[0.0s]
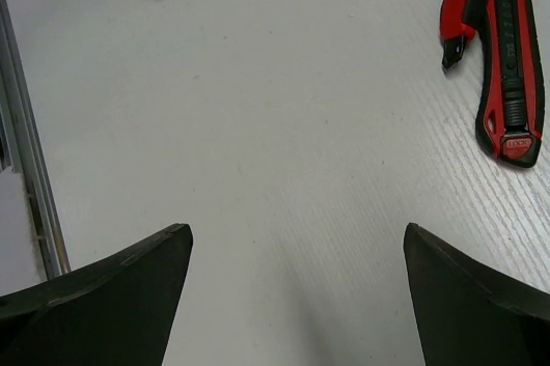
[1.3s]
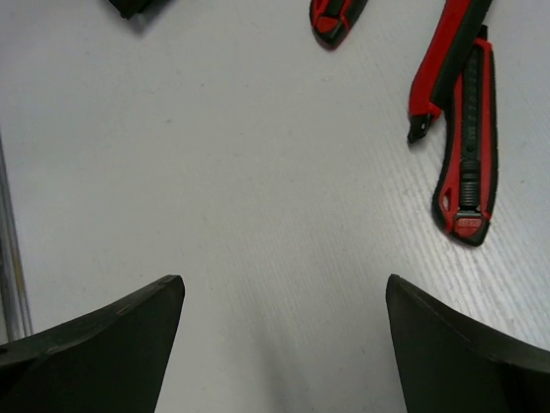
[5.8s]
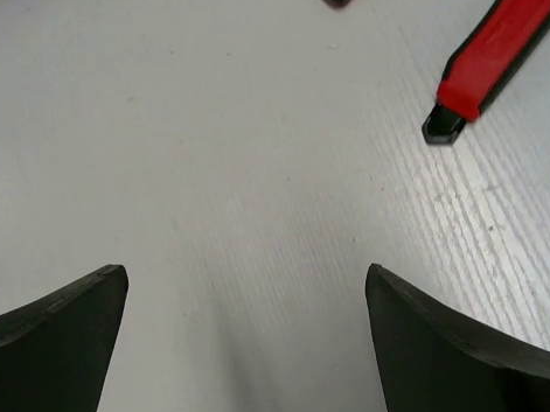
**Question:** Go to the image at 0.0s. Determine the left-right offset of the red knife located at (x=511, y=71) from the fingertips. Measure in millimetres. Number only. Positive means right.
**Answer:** 133

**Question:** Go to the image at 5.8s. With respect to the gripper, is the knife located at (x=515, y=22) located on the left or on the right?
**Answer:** right

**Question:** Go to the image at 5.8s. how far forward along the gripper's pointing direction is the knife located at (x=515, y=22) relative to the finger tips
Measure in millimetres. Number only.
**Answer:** 150

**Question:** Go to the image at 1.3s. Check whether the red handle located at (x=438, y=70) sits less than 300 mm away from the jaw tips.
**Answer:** yes

